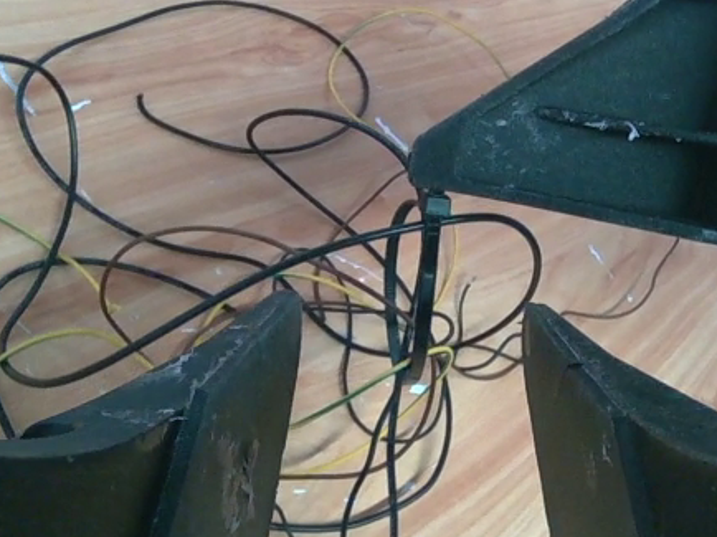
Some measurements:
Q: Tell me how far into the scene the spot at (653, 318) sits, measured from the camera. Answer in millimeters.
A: 375
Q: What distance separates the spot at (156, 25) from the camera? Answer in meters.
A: 0.329
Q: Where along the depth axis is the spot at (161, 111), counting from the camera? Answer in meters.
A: 0.308
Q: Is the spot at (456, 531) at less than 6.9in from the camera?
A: no
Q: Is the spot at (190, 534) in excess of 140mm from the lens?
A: no
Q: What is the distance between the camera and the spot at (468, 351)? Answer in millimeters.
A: 313
